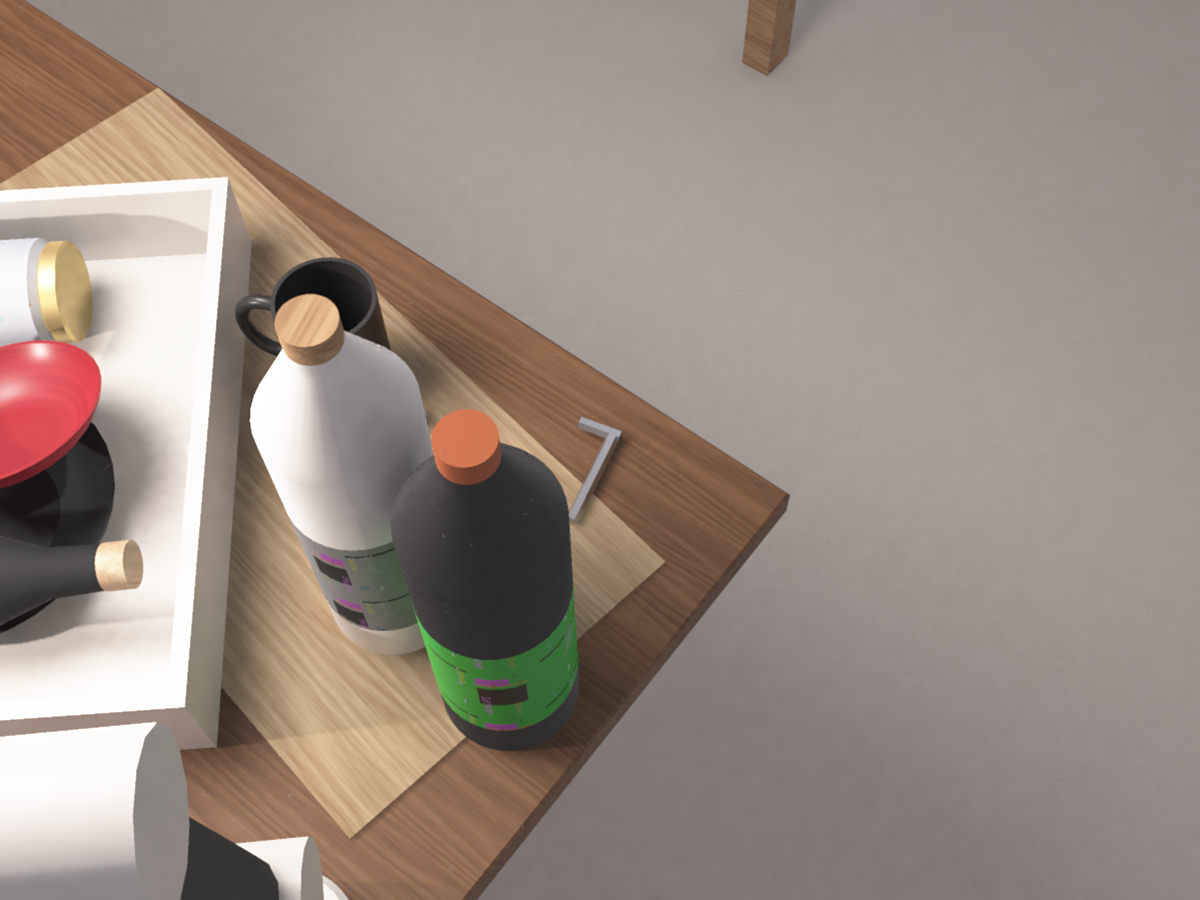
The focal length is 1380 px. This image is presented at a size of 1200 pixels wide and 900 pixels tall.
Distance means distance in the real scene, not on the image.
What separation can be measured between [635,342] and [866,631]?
0.546 m

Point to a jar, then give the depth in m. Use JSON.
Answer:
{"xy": [43, 292], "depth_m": 0.950}

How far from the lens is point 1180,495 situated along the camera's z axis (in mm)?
1900

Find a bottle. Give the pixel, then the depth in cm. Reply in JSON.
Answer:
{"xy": [344, 464], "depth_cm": 68.5}

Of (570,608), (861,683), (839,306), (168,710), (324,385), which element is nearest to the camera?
(324,385)

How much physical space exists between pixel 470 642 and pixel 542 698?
0.108 m

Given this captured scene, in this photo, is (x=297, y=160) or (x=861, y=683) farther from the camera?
(x=297, y=160)

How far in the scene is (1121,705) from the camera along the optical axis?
175.1 cm

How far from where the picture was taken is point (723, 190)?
217.8cm

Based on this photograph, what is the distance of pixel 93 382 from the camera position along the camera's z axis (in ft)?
2.973

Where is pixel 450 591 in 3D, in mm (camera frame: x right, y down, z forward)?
(-71, 67, 656)

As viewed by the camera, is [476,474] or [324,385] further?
[324,385]

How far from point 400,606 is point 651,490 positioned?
0.686 feet

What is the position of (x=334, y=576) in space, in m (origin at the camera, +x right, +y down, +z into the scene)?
(-0.153, 0.073, 0.796)

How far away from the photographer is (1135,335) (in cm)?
203.4

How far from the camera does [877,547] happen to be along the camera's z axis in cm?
186.5

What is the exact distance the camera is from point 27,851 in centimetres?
42.1

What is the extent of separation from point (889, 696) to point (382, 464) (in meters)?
1.209

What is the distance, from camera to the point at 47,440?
90.1cm
